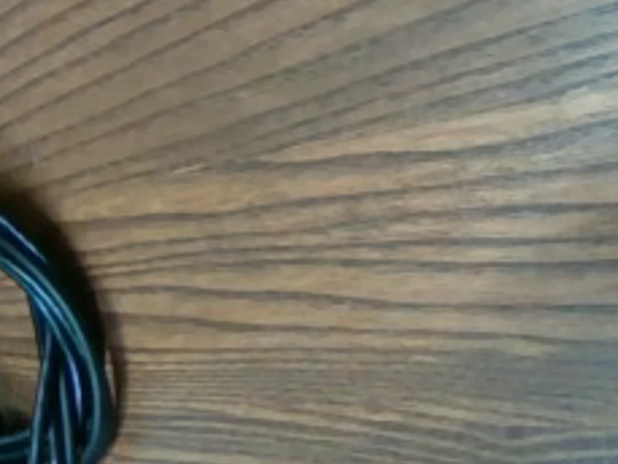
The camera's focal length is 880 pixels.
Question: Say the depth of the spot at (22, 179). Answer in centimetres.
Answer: ~29.6 cm

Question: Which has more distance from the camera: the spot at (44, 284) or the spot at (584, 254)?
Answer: the spot at (44, 284)

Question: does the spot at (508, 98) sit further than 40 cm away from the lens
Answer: no

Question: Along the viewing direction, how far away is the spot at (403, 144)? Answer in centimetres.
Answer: ~20.1 cm

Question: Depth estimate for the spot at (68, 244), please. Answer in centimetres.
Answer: ~28.8 cm

